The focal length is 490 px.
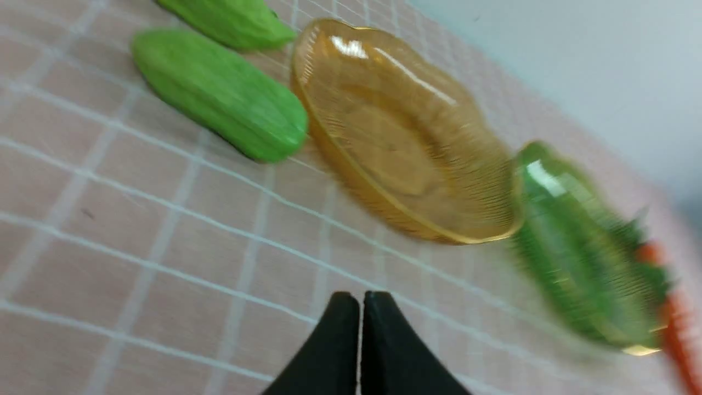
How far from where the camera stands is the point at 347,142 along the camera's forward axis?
0.43m

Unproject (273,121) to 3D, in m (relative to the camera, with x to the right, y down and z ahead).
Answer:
(-0.049, -0.051, 0.305)

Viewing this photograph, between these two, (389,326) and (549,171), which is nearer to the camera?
(389,326)

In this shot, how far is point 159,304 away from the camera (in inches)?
9.01

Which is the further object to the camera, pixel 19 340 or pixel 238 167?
pixel 238 167

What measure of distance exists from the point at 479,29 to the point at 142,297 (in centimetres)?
68.3

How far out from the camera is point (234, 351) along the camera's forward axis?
0.813 feet

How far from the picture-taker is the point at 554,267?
453mm

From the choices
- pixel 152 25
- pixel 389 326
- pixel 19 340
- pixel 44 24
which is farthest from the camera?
pixel 152 25

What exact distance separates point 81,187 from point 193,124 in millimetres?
88

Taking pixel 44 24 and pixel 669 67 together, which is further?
pixel 669 67

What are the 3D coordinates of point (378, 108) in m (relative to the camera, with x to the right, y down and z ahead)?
(0.025, -0.095, 0.492)

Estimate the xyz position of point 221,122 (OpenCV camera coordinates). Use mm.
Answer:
(-79, -49, 296)

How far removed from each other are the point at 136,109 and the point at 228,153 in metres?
0.06

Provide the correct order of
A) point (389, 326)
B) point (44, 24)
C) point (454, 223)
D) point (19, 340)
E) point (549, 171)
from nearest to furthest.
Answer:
point (389, 326) < point (19, 340) < point (44, 24) < point (454, 223) < point (549, 171)

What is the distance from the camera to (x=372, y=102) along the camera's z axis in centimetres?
48.9

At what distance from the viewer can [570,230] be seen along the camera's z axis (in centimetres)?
54.1

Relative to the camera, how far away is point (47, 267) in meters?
0.20

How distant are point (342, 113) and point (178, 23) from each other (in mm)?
158

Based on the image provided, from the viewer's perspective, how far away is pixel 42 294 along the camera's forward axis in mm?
194

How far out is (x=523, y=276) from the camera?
0.46 m

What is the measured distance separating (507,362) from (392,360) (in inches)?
12.93

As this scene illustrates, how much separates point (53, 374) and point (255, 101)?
0.17m
